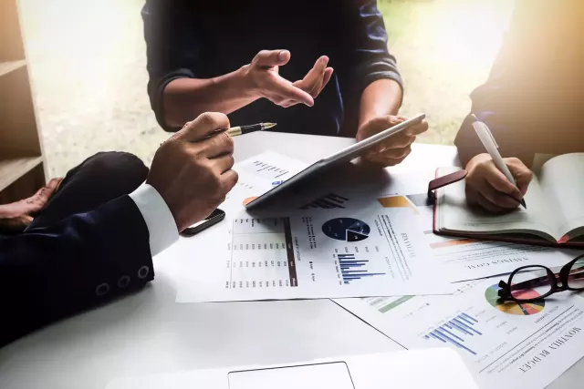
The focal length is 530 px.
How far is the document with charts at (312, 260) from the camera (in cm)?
72.3
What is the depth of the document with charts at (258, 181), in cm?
97.9
